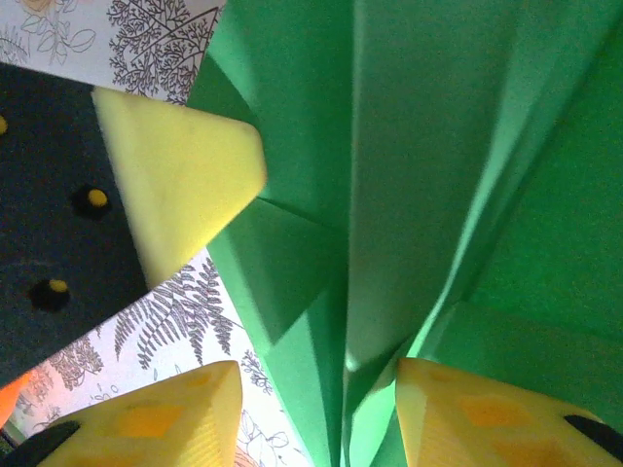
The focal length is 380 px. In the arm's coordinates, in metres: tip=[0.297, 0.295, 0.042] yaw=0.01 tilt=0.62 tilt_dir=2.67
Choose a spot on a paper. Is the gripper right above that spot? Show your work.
Paper: pixel (141, 48)
Where the gripper would land: (342, 357)
Offset right in the image ≈ -0.094 m
Offset up in the image ≈ 0.099 m
Image right, in the arm's axes = (cos(yaw), sin(yaw)) = (cos(0.01), sin(0.01)) = (1.000, 0.010)
Image up, in the arm's axes = (-sin(yaw), cos(yaw)) = (-0.010, 1.000)
Move = offset right × image right + offset up × image up = -0.094 × (1.000, 0.010) + 0.099 × (-0.010, 1.000) = (-0.095, 0.098) m
New position = tip + move = (0.297, 0.295) + (-0.095, 0.098) = (0.202, 0.393) m
Distance to move = √((-0.095)² + 0.098²) = 0.136 m
Lined up (within 0.02 m)? 0.136 ≥ 0.02, so no
